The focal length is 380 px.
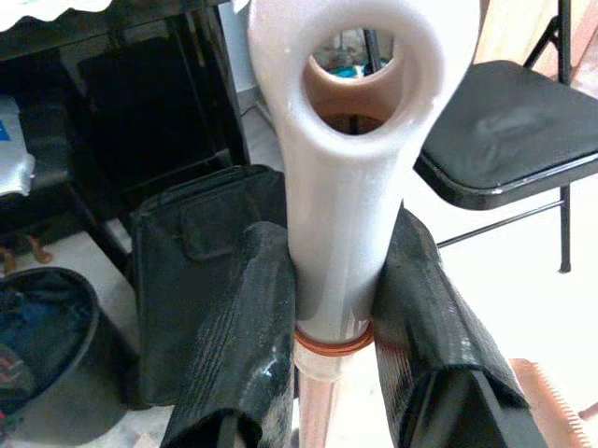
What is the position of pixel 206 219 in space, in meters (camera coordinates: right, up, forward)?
(-0.211, 0.003, 0.823)

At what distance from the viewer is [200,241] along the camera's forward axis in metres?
0.785

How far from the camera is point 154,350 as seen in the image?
2.046ft

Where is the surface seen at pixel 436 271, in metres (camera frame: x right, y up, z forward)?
(0.025, -0.009, 0.072)

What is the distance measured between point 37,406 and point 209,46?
2.292 feet

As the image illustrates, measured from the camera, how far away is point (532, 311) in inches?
34.24

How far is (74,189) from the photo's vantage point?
0.628 metres

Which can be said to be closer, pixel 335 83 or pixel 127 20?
pixel 335 83

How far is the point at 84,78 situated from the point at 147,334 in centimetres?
54.4

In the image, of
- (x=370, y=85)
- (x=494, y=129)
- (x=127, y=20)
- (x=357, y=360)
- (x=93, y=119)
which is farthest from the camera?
(x=93, y=119)

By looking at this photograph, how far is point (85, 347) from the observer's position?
608 millimetres

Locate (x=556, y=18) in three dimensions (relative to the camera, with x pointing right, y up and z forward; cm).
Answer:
(51.4, 41.3, 78.2)

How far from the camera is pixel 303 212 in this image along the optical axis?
0.069 metres

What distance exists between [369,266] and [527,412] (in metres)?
0.034

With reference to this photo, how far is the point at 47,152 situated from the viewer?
2.032ft

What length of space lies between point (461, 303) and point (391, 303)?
0.013 m

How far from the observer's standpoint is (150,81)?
33.12 inches

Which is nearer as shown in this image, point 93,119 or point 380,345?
point 380,345

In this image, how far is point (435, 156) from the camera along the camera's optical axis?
2.117ft

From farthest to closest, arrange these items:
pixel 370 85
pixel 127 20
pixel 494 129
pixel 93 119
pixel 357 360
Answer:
pixel 93 119 → pixel 494 129 → pixel 127 20 → pixel 357 360 → pixel 370 85

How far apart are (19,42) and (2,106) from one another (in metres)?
0.180

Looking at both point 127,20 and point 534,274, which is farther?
point 534,274

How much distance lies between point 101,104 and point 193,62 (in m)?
0.222
